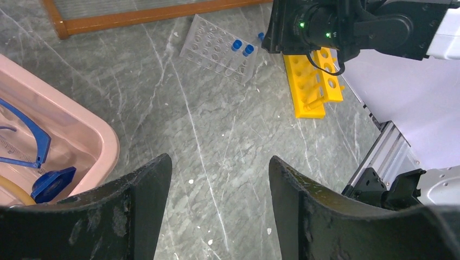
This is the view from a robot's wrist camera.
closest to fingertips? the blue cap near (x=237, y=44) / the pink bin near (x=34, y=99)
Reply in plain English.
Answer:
The pink bin is nearer.
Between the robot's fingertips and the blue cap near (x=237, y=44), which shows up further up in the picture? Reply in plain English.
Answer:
In the picture, the blue cap near (x=237, y=44) appears further up.
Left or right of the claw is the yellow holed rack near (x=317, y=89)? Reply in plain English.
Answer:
Hmm, right.
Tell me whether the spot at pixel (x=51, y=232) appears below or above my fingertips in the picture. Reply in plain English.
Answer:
In the picture, the spot at pixel (x=51, y=232) is below the fingertips.
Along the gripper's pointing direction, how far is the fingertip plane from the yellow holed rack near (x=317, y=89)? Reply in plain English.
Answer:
Something like 293 millimeters.
